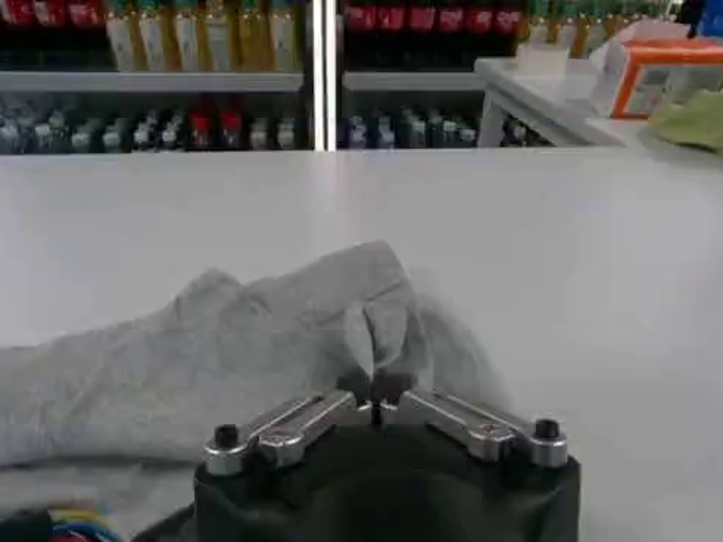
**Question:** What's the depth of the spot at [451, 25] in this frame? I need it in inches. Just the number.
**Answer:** 45.9

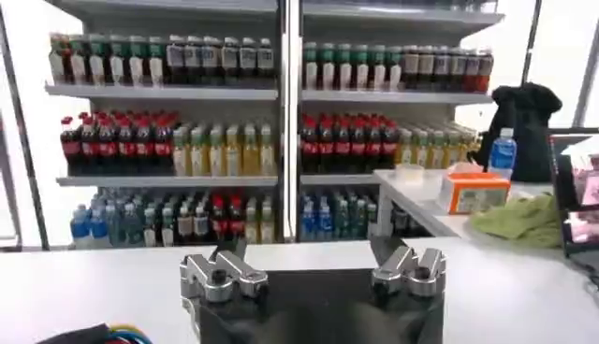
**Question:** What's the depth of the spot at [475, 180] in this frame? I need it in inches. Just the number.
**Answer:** 30.4

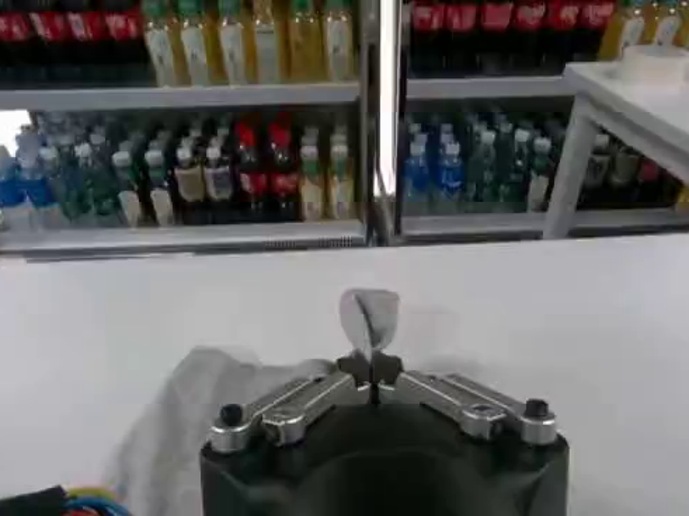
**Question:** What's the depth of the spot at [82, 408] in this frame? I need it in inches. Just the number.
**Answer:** 9.1

